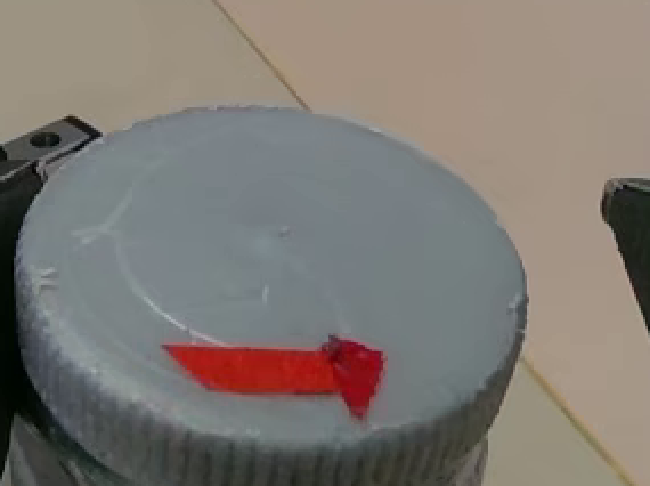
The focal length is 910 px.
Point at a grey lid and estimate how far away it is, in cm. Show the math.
Position in the image: (267, 277)
Opposite edges: (19, 310), (523, 310)
Span in the image = 523 - 19 = 504 px
Physical span ≈ 4.5 cm
Distance = focal length * physical span / span in the image = 910 * 4.5 / 504 = 8.1 cm
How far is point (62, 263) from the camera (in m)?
0.076
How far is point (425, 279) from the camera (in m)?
0.083
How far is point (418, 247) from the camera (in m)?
0.087
